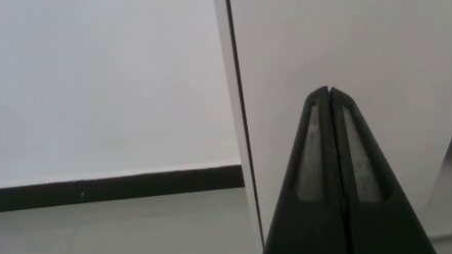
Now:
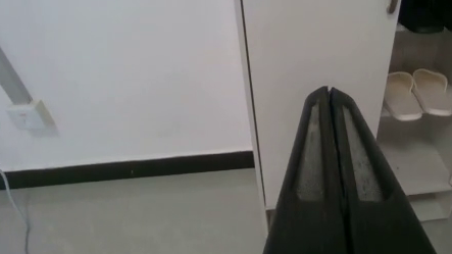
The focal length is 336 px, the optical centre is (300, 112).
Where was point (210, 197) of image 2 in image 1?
[187, 230]
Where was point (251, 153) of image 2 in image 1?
[239, 168]
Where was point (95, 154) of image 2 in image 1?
[25, 172]
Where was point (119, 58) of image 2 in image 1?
[38, 31]
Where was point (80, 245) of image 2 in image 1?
out of view
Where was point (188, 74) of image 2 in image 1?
[146, 57]
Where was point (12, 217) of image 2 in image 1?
out of view
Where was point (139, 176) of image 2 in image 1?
[91, 201]
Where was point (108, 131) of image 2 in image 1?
[39, 140]
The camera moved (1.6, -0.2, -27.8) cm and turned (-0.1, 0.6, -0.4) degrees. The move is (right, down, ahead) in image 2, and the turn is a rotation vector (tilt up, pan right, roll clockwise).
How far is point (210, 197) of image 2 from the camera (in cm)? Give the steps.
Match in image 1: (187, 230)
Lens distortion: small
Without the rotation = (187, 230) rotated by (0.1, -0.6, 0.4) degrees = (182, 229)
Shift in y = 229 − 197 = 32 px
Pixels from centre = 229 − 112 = 117 px
Depth = (focal length × move down − pixels from centre × move ahead) / shift = (336 × (-0.2) − 117 × (-27.8)) / 32 = (-67.2 − (-3252.6)) / 32 = 3185.4 / 32 = 99.5 cm
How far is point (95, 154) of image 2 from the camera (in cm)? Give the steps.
Match in image 1: (25, 172)
Lens distortion: small
Without the rotation = (25, 172) rotated by (0.1, -0.6, 0.4) degrees = (19, 170)
Shift in x = 19 − 95 = -76 px
Pixels from centre = 19 − 300 = -281 px
Depth = (focal length × move right − pixels from centre × move ahead) / shift = (336 × 1.6 − (-281) × (-27.8)) / (-76) = (537.6 − 7811.8) / (-76) = -7274.2 / (-76) = 95.7 cm
